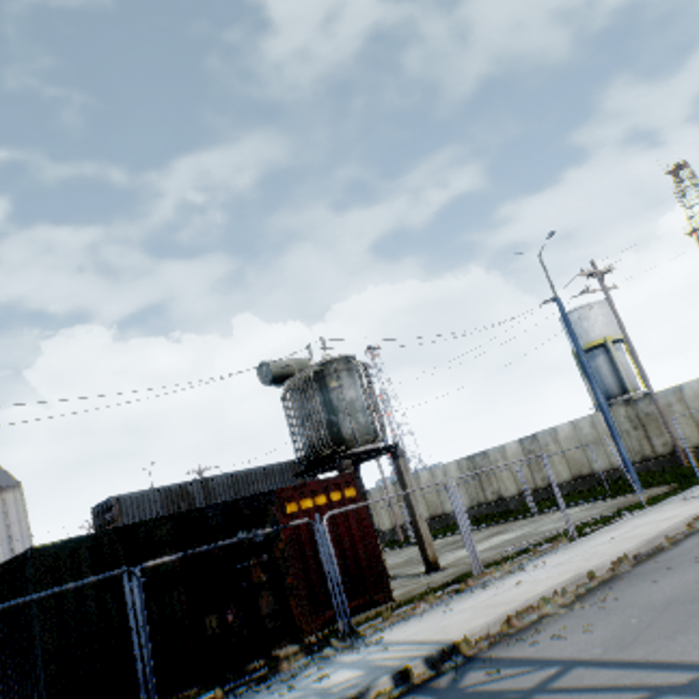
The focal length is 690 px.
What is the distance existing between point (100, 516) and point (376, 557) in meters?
21.5

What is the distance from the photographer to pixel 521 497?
136 ft

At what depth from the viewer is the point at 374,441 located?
20.6m

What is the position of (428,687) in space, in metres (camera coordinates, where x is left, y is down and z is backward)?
(-0.95, 4.12, -9.34)

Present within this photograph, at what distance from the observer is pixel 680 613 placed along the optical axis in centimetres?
923

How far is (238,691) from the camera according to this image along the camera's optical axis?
36.6 ft

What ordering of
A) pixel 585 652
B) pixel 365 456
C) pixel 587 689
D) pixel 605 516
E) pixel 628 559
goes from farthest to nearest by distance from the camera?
pixel 605 516 > pixel 365 456 > pixel 628 559 > pixel 585 652 > pixel 587 689

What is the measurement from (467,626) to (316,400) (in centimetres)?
1095

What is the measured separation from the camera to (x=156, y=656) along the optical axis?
13.2m

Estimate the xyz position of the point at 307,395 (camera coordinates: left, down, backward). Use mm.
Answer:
(1318, 1257, -20963)

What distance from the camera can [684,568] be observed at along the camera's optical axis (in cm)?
1190

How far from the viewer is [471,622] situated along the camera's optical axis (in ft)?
37.9

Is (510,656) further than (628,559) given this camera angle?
No

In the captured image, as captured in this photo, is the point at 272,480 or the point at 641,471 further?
the point at 272,480

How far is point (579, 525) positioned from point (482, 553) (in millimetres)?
3033

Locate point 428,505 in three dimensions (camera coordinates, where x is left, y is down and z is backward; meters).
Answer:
(-4.93, 9.74, -46.71)

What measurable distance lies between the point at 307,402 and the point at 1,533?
4049 cm

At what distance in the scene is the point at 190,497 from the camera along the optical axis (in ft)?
117

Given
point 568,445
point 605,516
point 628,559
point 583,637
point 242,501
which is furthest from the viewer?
point 568,445

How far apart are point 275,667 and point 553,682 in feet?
17.4

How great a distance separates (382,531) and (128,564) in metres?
38.0

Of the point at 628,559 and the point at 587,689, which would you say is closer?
the point at 587,689

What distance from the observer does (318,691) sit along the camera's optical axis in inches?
391
